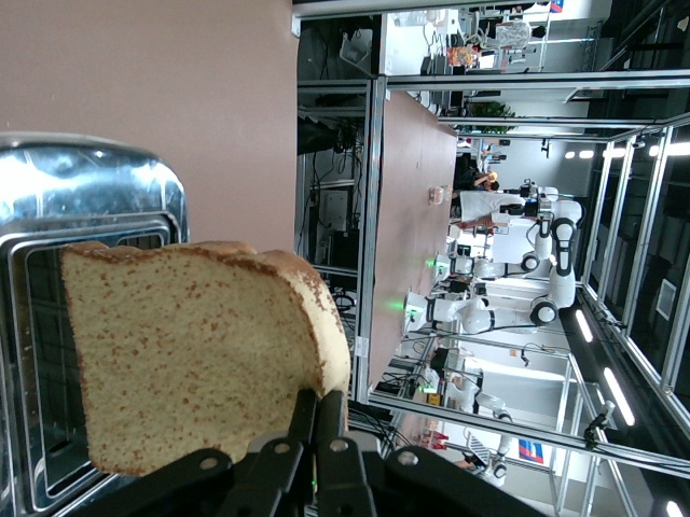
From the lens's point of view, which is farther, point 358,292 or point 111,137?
point 358,292

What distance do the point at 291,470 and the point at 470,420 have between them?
5.359 ft

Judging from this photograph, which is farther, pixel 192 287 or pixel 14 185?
pixel 14 185

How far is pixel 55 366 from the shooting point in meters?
0.221

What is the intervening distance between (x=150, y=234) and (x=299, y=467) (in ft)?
0.691

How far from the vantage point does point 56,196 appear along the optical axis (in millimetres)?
210

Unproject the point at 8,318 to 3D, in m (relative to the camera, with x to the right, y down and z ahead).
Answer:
(-0.161, 0.028, 0.196)

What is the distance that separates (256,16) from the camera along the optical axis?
65.6 centimetres

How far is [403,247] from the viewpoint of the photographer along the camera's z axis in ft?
6.474

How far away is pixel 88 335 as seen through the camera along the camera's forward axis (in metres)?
0.184

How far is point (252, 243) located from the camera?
2.362 feet

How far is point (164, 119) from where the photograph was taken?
503mm

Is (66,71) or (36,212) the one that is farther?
(66,71)

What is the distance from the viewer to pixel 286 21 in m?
0.741

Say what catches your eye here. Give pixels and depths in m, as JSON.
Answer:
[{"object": "bread", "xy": [194, 355], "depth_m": 0.172}]

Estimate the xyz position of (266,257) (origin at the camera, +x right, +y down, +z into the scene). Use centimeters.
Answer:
(-3.1, -0.1, 16.0)

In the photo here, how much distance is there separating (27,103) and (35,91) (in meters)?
0.015

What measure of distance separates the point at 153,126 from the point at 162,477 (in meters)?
0.478
